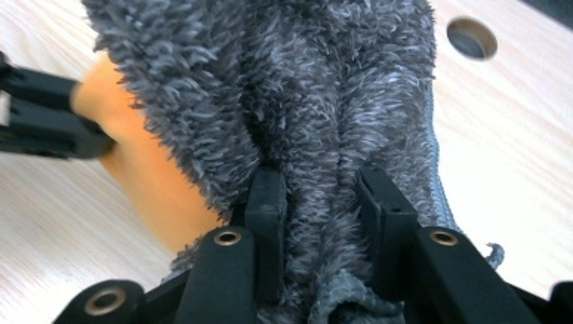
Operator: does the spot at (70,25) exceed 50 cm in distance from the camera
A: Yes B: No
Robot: B
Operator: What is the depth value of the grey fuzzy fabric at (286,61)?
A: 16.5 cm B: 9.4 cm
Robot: B
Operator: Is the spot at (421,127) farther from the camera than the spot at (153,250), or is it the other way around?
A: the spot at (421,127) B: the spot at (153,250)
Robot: B
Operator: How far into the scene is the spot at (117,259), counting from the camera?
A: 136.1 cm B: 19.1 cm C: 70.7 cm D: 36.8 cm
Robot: B
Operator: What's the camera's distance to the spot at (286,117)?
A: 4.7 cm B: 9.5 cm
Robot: B
